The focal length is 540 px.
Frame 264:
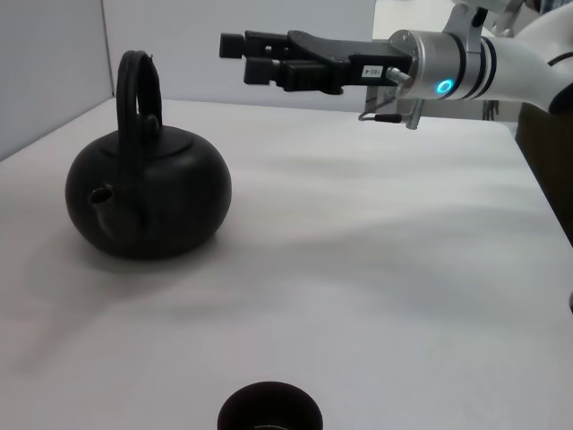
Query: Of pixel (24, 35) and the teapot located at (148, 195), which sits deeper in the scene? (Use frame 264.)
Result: pixel (24, 35)
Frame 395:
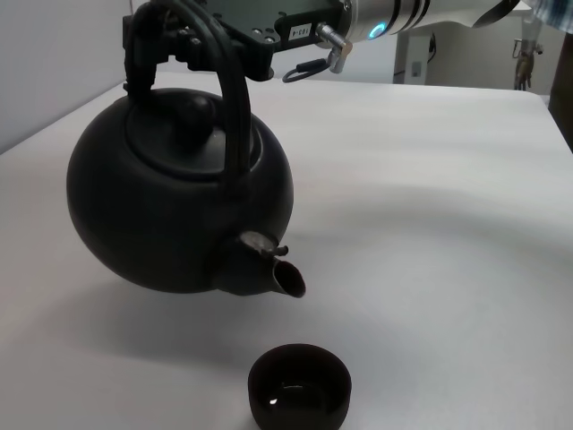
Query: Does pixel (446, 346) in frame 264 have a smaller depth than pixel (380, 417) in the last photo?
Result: no
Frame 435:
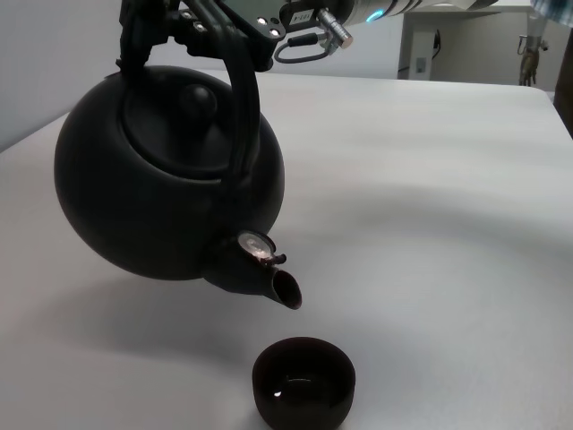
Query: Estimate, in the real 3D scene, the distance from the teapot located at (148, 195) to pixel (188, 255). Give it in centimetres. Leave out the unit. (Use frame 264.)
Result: 7.9
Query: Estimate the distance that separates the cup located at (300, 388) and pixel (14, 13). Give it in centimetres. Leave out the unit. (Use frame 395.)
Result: 53.0
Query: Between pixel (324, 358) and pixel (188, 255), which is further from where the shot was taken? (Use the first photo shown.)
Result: pixel (188, 255)
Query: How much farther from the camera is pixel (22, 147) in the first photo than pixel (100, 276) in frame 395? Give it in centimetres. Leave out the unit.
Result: 27.0
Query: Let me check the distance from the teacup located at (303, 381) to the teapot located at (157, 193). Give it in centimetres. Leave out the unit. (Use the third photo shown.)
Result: 12.8
